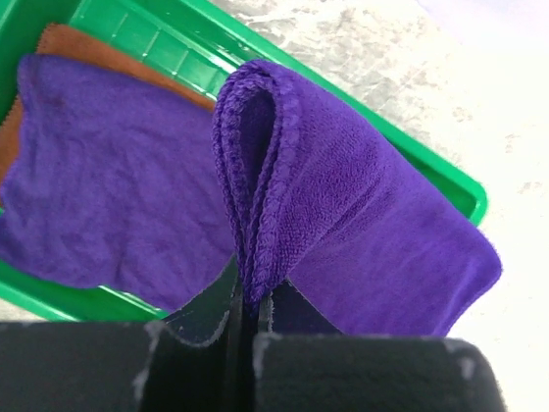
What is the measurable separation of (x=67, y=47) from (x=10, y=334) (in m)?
0.31

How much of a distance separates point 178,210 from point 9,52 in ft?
0.51

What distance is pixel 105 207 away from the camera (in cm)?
28.9

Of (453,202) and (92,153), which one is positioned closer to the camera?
(92,153)

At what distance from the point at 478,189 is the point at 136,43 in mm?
296

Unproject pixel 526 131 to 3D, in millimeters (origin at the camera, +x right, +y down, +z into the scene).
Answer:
(247, -72, 371)

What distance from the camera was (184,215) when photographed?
0.30 m

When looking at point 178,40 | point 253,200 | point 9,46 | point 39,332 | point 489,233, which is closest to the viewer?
point 39,332

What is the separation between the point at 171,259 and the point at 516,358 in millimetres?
365

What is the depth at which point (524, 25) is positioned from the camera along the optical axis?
297mm

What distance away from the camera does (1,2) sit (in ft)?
0.80

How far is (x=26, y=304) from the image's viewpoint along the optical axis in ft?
0.85

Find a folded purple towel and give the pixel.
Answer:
(356,230)

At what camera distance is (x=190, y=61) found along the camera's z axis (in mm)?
316

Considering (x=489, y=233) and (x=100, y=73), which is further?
(x=489, y=233)

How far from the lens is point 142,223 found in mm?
294

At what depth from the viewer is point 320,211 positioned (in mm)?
119

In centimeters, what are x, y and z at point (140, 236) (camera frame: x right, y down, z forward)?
(-10.3, 2.4, 29.5)
